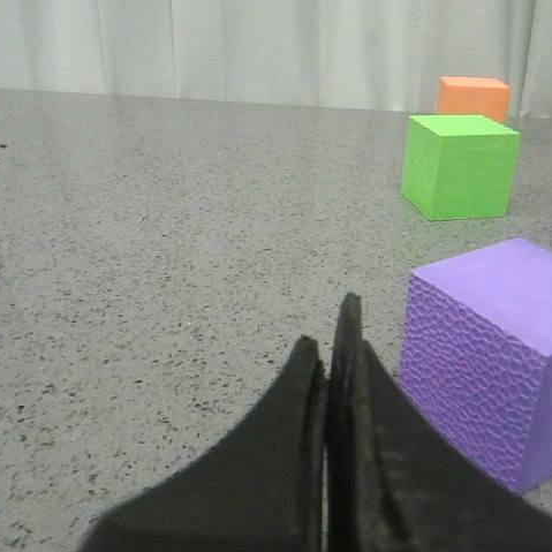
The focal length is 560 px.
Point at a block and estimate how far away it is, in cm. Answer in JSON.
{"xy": [523, 346], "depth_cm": 16.7}
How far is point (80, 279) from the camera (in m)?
0.303
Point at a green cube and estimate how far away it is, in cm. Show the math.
Location: (459, 156)
Endpoints: (405, 167), (513, 167)
Size in the image = 513 - 405 = 108 px
Physical size ≈ 8.0 cm
Distance = focal length * physical size / size in the image = 560 * 8.0 / 108 = 41.5 cm
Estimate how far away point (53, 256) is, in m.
0.325
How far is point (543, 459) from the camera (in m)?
0.185
